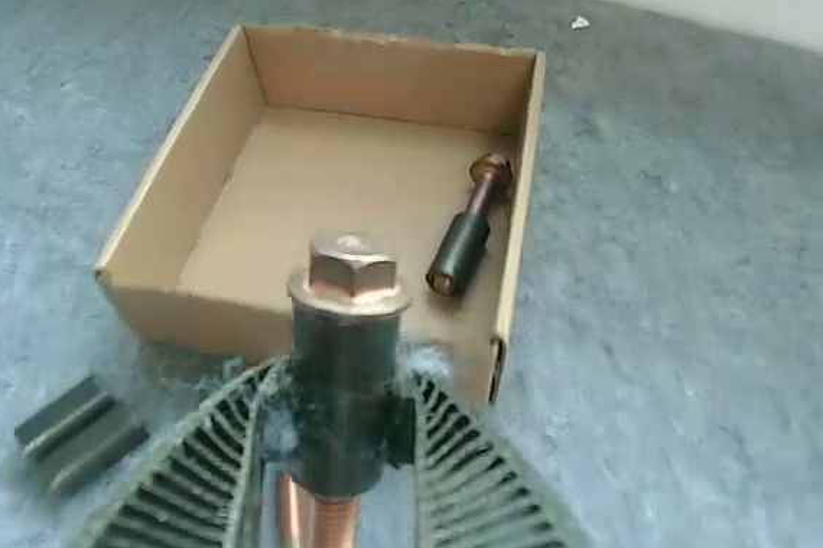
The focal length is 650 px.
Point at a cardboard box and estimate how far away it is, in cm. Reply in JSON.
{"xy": [311, 129], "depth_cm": 34.7}
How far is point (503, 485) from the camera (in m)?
0.09
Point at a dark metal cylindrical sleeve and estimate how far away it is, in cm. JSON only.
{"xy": [462, 247], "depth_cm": 27.6}
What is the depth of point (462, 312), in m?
0.28
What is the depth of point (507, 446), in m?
0.10
